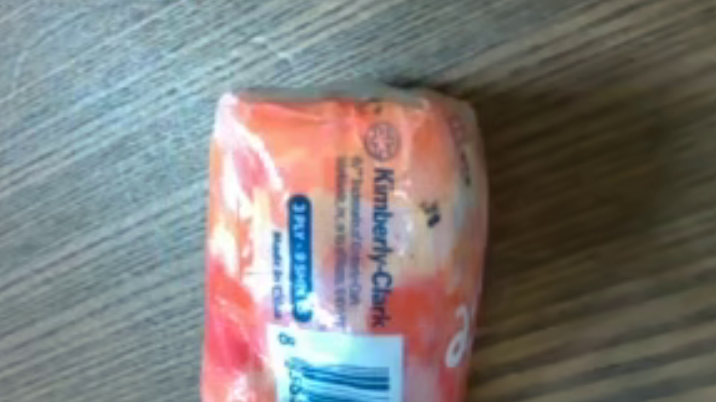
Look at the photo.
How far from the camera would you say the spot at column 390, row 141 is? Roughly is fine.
About 10cm from the camera.
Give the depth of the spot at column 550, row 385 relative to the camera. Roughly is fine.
About 14cm.
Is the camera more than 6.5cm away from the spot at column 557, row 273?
Yes.
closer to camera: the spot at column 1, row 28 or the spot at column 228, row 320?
The spot at column 228, row 320, it seems.
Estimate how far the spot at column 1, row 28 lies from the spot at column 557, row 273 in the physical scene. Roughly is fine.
Looks like 13cm.
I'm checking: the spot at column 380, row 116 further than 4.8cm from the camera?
Yes.
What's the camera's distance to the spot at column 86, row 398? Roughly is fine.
That's 18cm.
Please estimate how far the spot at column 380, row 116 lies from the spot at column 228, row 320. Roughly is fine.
Straight line: 3cm.
